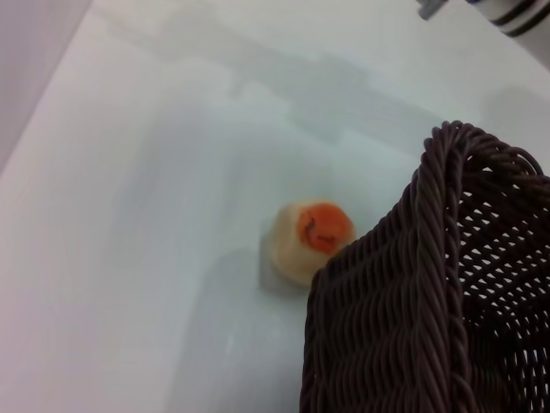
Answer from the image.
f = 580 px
<question>Is the point at <202, 394> or the point at <415, 101> the nearer one?</question>
<answer>point at <202, 394></answer>
<question>Where along the depth axis is the point at <153, 326>, counting from the camera, in centimeters? Just the number.</question>
<answer>38.7</answer>
<question>Say whether the point at <72, 30> is located less than 63 centimetres from the camera that shot this. Yes or no?</question>
<answer>Yes.</answer>
<question>Is the point at <304, 28> set back farther from the camera than the point at <46, 21>? Yes or no?</question>
<answer>Yes.</answer>
<question>The point at <295, 158> — depth, in centimeters? Just the number.</question>
<answer>49.1</answer>
<question>The point at <153, 326> and the point at <295, 158>: distance, in centimeters? Just the number.</question>
<answer>18.8</answer>
